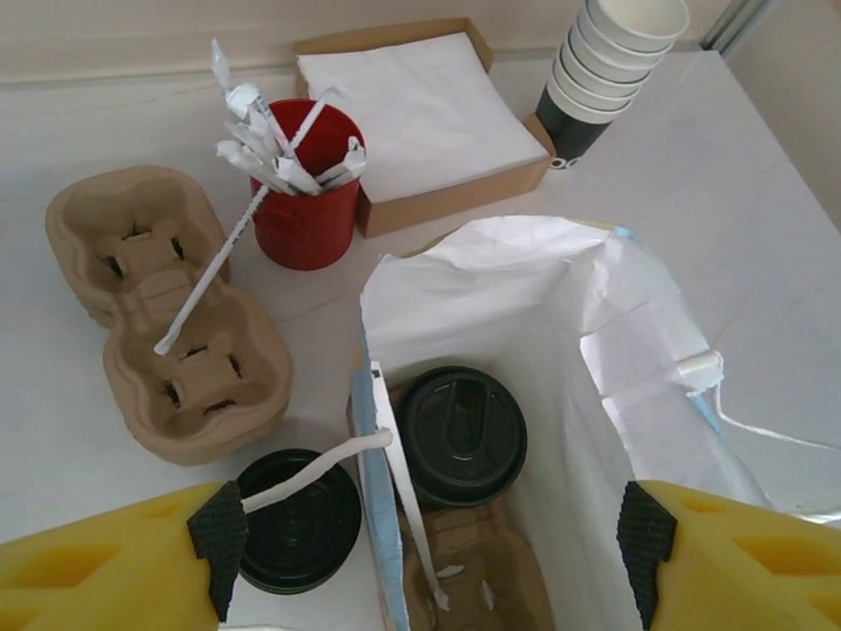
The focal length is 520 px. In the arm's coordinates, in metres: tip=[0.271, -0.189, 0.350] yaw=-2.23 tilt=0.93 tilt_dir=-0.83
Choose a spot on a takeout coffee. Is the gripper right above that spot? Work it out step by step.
Takeout coffee: pixel (460, 434)
Where the gripper would land: (372, 536)
Offset right in the image: about 0.065 m
Offset up in the image: about 0.064 m
Image right, in the arm's axes = (cos(yaw), sin(yaw)) = (cos(-2.23), sin(-2.23)) = (-0.612, -0.790)
Image up, in the arm's axes = (-sin(yaw), cos(yaw)) = (0.790, -0.612)
Move = offset right * image right + offset up * image up = 0.065 * (-0.612, -0.790) + 0.064 * (0.790, -0.612) = (0.011, -0.091) m
Goal = tip + move = (0.271, -0.189) + (0.011, -0.091) = (0.282, -0.280) m
Length of the move = sqrt(0.011^2 + (-0.091)^2) = 0.092 m
Lined up (within 0.02 m)? 0.092 >= 0.02, so no
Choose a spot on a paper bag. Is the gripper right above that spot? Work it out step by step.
Paper bag: pixel (552, 329)
Where the gripper would land: (372, 536)
Offset right in the image: about 0.105 m
Offset up in the image: about 0.111 m
Image right, in the arm's axes = (cos(yaw), sin(yaw)) = (cos(-2.23), sin(-2.23)) = (-0.612, -0.790)
Image up, in the arm's axes = (-sin(yaw), cos(yaw)) = (0.790, -0.612)
Move = offset right * image right + offset up * image up = 0.105 * (-0.612, -0.790) + 0.111 * (0.790, -0.612) = (0.023, -0.151) m
Goal = tip + move = (0.271, -0.189) + (0.023, -0.151) = (0.294, -0.340) m
Length of the move = sqrt(0.023^2 + (-0.151)^2) = 0.153 m
Lined up (within 0.02 m)? 0.153 >= 0.02, so no
